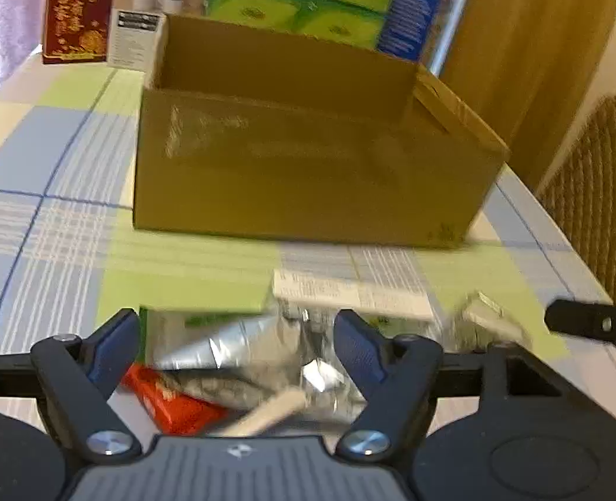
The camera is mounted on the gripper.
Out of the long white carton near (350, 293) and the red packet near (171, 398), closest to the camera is the red packet.
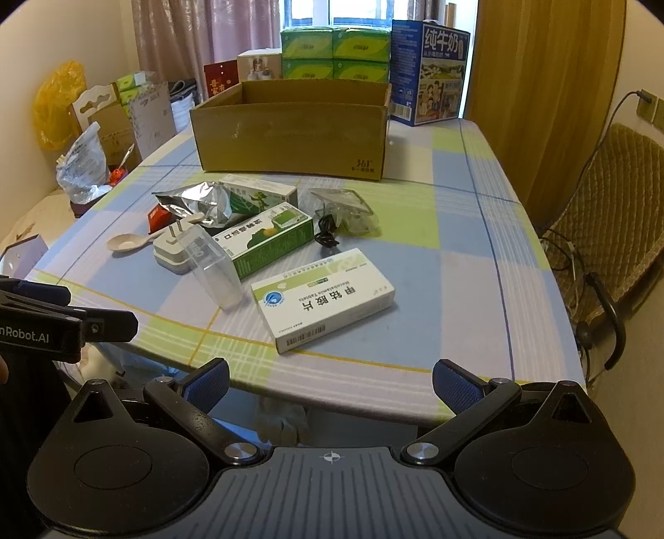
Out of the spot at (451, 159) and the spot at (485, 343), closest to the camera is the spot at (485, 343).
